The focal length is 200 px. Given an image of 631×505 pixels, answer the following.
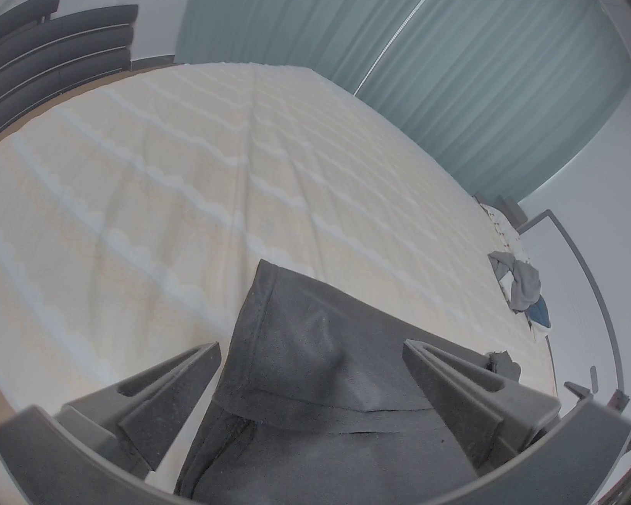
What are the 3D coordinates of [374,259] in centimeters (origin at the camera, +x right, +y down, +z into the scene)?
(7.5, 0.9, 24.9)

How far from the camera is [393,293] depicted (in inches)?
9.26

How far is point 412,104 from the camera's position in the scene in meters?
1.10

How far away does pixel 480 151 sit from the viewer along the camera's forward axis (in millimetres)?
1161

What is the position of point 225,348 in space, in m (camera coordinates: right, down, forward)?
(-0.060, 0.065, 0.120)

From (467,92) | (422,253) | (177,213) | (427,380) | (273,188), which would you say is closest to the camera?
(427,380)

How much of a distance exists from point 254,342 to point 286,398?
0.140ft

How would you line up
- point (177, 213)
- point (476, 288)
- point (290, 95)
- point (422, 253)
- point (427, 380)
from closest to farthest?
point (427, 380) → point (177, 213) → point (422, 253) → point (476, 288) → point (290, 95)

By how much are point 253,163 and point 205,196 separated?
8.5 centimetres

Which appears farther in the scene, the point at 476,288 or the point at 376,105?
the point at 376,105

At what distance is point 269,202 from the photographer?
0.21m

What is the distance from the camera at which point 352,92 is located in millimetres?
1138

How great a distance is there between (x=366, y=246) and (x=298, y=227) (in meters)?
0.10

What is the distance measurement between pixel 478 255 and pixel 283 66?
1.08 meters

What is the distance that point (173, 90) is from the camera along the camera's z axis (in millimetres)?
231

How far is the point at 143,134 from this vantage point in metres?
0.17

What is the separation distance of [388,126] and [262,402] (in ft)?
3.77

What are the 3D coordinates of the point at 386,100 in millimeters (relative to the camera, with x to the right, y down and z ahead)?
(498, -1040, 1134)

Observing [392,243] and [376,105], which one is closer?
[392,243]

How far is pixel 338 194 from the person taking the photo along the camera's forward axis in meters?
0.28

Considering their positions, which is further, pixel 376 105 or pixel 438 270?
pixel 376 105

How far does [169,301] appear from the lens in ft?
0.38

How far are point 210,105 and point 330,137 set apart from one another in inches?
9.57
